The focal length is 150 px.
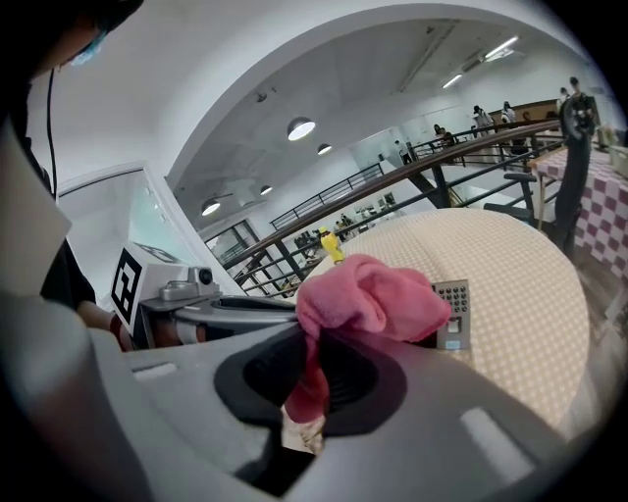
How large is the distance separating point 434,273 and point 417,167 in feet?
2.669

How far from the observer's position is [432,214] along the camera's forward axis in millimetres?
642

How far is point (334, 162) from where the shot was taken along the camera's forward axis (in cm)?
589.8

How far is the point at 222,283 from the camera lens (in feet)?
4.787

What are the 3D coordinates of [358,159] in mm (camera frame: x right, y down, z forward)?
(1973, -4207, 5963)

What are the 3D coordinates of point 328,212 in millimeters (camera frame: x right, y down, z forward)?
(99, -300, 1099)

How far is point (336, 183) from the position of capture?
632.7 centimetres

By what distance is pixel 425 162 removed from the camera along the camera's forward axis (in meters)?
0.768

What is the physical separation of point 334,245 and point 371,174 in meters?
7.151

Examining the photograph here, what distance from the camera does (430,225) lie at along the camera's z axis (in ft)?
1.897

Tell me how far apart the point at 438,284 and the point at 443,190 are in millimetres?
1036

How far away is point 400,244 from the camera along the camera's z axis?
0.596 metres

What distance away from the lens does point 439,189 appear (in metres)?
0.842

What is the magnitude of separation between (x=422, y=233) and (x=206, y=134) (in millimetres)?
1959

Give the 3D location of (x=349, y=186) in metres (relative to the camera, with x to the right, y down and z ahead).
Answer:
(1.613, -3.035, 6.492)

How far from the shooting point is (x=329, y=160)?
19.258ft
